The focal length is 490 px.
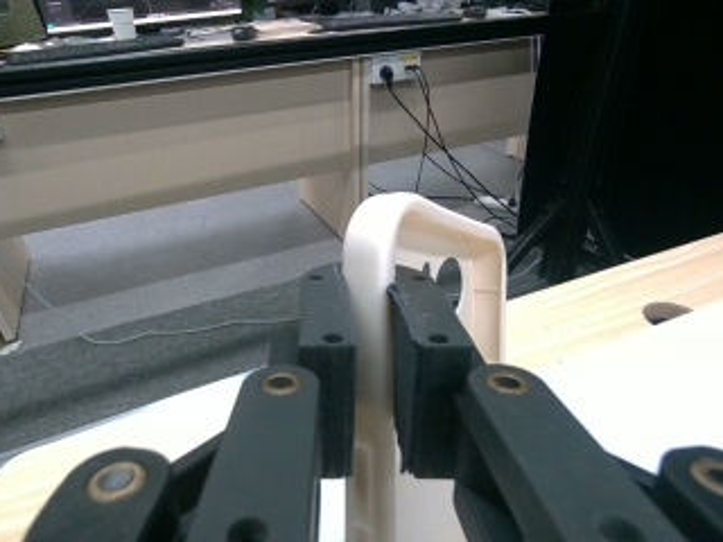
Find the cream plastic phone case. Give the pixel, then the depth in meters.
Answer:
(376, 339), 0.099 meters

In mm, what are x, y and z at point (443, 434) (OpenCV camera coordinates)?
(13, 27, 81)

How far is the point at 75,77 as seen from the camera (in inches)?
31.14

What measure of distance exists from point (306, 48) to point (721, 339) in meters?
0.84

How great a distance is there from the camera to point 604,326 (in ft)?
1.46

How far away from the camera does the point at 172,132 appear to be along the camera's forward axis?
1440mm

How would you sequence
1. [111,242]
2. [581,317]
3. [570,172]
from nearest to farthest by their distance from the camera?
[581,317], [570,172], [111,242]

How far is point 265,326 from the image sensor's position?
152.8cm

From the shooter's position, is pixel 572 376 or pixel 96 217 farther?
pixel 96 217

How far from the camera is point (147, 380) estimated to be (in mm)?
1338

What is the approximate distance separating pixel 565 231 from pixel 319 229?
97.9cm

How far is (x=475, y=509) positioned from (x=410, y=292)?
0.135 feet

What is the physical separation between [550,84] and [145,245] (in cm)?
163.3

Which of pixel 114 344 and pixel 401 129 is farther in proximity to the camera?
pixel 401 129

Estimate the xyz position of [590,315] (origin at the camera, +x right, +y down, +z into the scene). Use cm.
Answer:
(20.6, 4.0, 45.9)

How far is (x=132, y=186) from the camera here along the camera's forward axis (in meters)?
1.46

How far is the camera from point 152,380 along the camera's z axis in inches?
52.68

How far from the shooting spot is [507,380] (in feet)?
0.24
